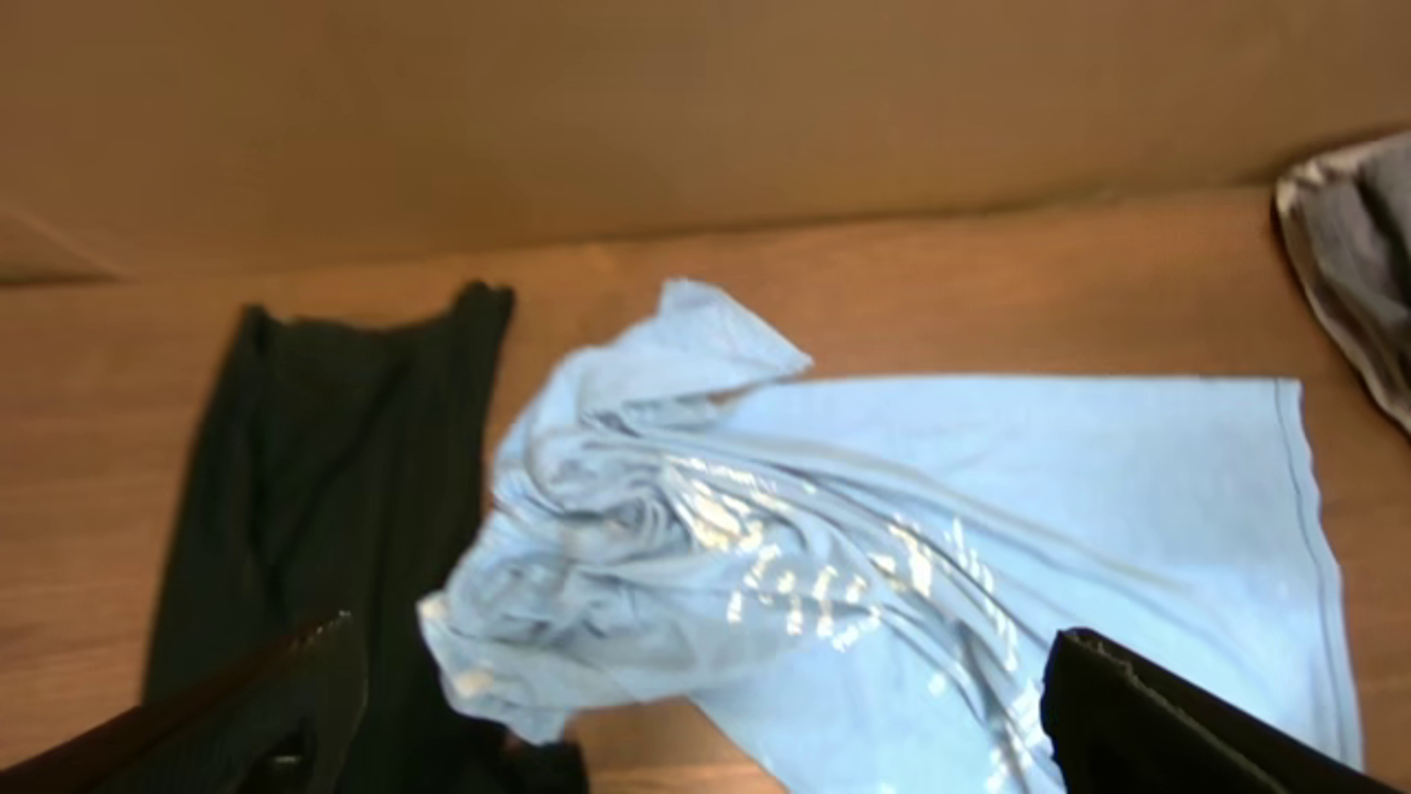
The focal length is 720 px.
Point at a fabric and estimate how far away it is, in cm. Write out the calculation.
Position in the image: (805, 552)
Endpoints: (494, 495), (1340, 635)
Span in pixels = sqrt((1340 - 494)^2 + (635 - 495)^2) = 858 px
True span ≈ 57.6 cm
Depth = focal length * true span / span in pixels = 720 * 57.6 / 858 = 48.3 cm
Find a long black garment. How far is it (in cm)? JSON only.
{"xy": [331, 506], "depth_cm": 48.1}
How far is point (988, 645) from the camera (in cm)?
46.9
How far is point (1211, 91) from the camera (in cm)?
49.0
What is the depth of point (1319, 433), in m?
0.525
